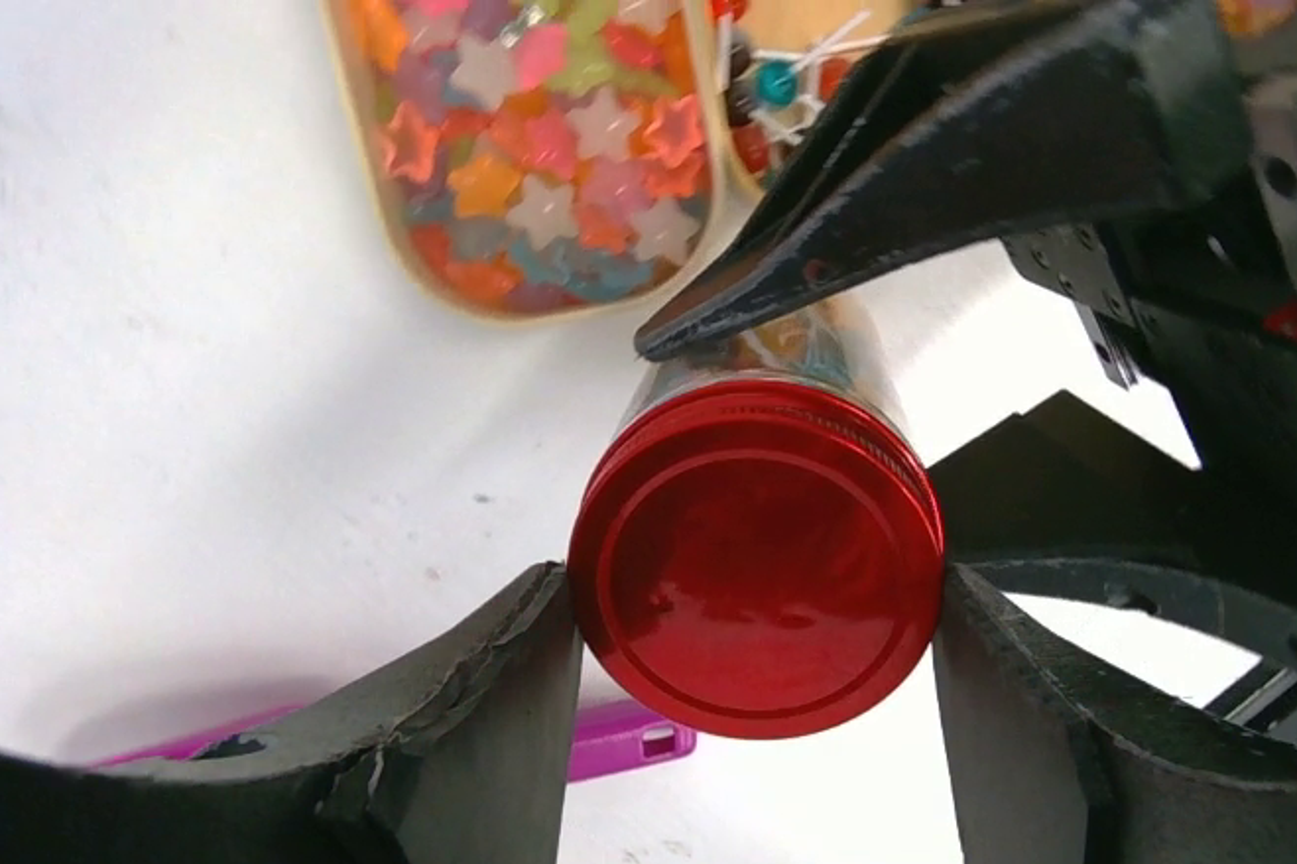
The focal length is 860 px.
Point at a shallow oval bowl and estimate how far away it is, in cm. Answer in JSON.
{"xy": [378, 187], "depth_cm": 24.3}
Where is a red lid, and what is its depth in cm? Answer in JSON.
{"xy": [756, 561], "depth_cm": 13.8}
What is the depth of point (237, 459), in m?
0.298
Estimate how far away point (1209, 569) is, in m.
0.144
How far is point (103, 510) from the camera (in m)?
0.297
